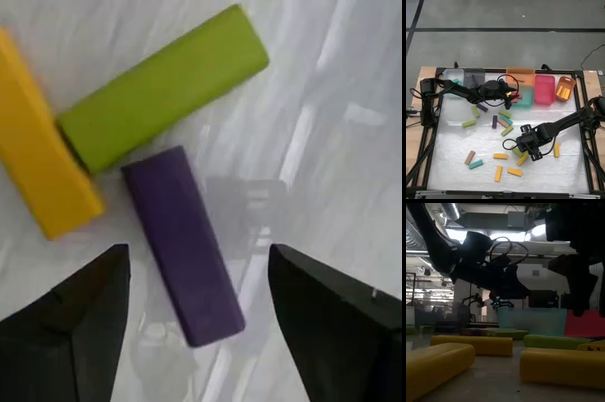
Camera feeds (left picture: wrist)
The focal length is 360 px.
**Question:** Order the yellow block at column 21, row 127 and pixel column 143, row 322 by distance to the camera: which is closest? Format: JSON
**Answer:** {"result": "yellow block at column 21, row 127"}

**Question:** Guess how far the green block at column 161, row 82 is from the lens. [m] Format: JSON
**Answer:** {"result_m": 0.127}

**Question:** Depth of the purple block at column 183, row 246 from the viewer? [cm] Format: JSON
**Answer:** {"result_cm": 13.6}

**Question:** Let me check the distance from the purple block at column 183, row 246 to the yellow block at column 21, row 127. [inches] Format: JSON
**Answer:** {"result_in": 2.8}

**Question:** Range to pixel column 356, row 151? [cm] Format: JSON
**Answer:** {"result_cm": 15.7}

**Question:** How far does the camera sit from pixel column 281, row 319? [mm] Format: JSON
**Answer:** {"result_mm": 99}

